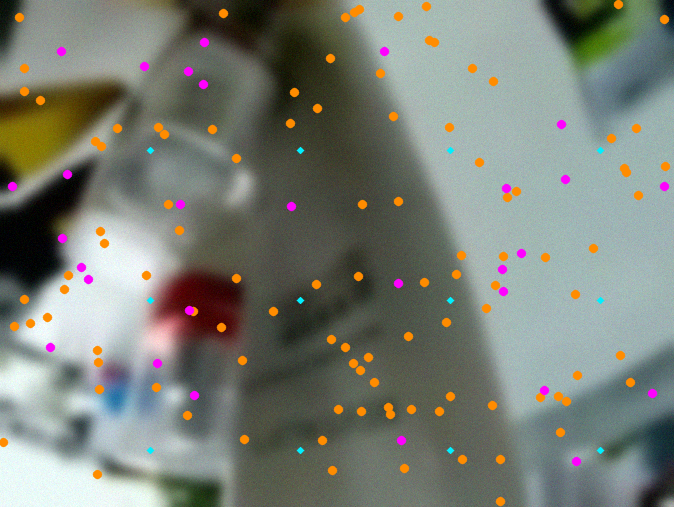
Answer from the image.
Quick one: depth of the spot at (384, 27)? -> 16.0 cm
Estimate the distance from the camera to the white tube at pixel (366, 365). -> 5.3 cm
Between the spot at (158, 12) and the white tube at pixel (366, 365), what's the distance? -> 16.8 cm
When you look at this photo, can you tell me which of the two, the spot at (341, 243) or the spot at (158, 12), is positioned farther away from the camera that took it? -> The spot at (158, 12)
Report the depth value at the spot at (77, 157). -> 20.3 cm
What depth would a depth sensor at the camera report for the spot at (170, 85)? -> 7.0 cm
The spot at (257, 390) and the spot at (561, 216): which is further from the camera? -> The spot at (561, 216)
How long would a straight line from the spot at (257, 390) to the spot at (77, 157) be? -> 21.0 cm
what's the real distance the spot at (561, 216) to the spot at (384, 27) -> 20.7 cm
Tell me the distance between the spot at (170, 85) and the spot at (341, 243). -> 4.5 cm
